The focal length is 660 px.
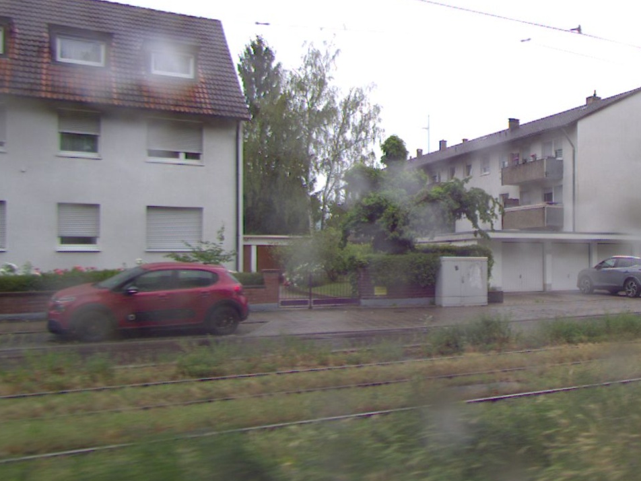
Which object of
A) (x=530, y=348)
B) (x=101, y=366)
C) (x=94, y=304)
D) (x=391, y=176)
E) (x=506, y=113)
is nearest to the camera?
(x=101, y=366)

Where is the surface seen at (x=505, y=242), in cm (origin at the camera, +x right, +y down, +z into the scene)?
(812, 7, 2820)

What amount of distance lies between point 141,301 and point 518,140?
1282 inches

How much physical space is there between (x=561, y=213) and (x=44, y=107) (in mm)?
27002

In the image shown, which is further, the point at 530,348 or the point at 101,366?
the point at 530,348

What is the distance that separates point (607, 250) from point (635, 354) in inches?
882

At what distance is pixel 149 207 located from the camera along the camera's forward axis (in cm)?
2361

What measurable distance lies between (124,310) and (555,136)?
30.6 m

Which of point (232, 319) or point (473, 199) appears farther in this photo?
point (473, 199)

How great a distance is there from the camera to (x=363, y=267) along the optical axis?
20488 mm

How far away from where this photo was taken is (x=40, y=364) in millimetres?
9798

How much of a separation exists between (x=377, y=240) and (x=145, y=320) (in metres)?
10.3

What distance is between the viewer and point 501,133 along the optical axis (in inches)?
1686

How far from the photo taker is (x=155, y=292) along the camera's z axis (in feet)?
48.7

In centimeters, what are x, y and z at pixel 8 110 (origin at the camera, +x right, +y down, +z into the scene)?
(-911, -372, 2224)

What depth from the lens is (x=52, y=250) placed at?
886 inches

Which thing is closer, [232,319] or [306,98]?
[232,319]

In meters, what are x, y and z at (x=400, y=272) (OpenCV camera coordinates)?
(2.53, 0.97, 20.61)

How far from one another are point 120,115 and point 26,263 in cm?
612

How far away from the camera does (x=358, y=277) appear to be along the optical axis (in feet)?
67.7

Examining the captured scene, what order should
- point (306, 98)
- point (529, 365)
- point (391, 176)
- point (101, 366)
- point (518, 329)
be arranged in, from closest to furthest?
point (529, 365) < point (101, 366) < point (518, 329) < point (391, 176) < point (306, 98)

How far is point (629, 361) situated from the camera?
28.5ft

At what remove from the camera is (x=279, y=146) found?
140ft
